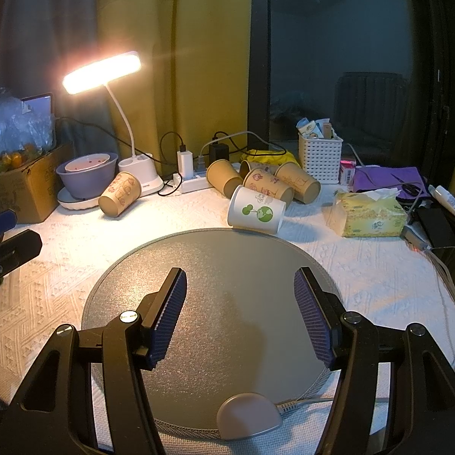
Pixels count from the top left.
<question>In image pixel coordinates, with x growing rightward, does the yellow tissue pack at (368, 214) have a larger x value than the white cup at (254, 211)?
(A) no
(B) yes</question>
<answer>B</answer>
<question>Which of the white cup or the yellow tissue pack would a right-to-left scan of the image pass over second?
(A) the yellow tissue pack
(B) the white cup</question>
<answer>B</answer>
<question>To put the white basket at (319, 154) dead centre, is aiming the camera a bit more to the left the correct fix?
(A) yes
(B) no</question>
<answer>B</answer>
